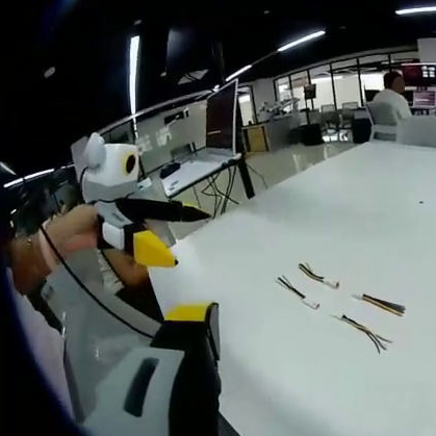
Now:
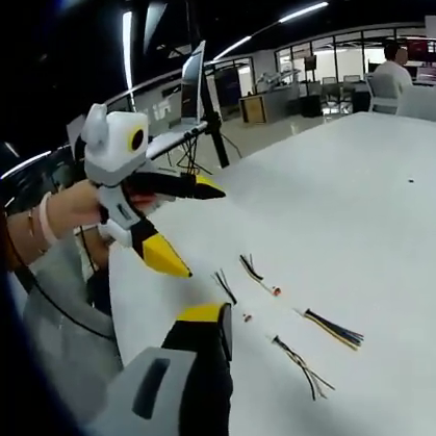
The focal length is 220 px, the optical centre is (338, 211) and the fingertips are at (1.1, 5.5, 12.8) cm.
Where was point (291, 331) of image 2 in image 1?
[354, 310]
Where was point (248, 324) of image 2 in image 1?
[317, 310]
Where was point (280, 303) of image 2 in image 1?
[340, 293]
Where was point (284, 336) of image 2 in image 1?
[349, 314]
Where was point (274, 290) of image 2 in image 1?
[335, 284]
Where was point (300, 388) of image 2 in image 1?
[366, 347]
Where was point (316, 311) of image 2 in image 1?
[369, 294]
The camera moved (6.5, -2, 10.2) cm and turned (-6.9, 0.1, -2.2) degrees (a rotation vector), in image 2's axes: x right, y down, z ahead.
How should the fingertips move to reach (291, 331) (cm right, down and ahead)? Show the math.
In image 1: (354, 310)
Lens distortion: too large to triangulate
Depth ≈ 19.9 cm
Right of the camera ≈ -4.9 cm
Down from the camera ≈ 12.5 cm
From the fingertips = (right, down, depth) − fingertips = (-4.9, 12.5, 19.9) − (1.1, 5.5, 12.8) = (-6.0, 7.0, 7.1) cm
If I closed now, would that point be between the fingertips? no
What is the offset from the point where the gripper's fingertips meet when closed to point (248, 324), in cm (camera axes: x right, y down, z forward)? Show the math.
In image 1: (317, 310)
Lens distortion: too large to triangulate
Depth ≈ 20.5 cm
Right of the camera ≈ -10.1 cm
Down from the camera ≈ 12.6 cm
From the fingertips = (right, down, depth) − fingertips = (-10.1, 12.6, 20.5) − (1.1, 5.5, 12.8) = (-11.2, 7.1, 7.7) cm
If I closed now, would that point be between the fingertips? no
